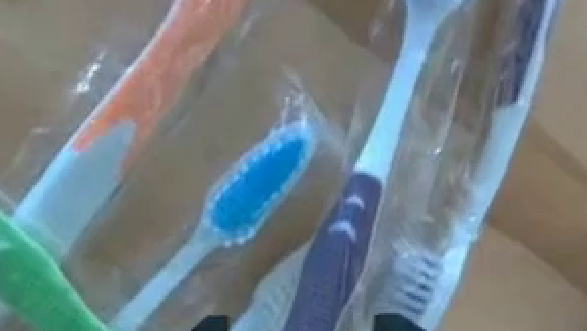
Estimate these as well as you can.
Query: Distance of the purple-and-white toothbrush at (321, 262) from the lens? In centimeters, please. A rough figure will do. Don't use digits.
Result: Fourteen centimetres
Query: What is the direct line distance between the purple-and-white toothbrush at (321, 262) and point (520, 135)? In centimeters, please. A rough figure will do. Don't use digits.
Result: Six centimetres
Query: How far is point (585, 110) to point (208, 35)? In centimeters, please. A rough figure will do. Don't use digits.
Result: Nine centimetres
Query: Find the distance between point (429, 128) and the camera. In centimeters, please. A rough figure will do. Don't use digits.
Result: Fifteen centimetres
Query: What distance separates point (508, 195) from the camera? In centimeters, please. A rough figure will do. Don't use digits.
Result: Sixteen centimetres
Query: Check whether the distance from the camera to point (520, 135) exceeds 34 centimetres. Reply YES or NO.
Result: NO
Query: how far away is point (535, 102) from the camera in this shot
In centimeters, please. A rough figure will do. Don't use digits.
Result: Sixteen centimetres
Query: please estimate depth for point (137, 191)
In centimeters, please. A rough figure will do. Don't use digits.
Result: Fourteen centimetres
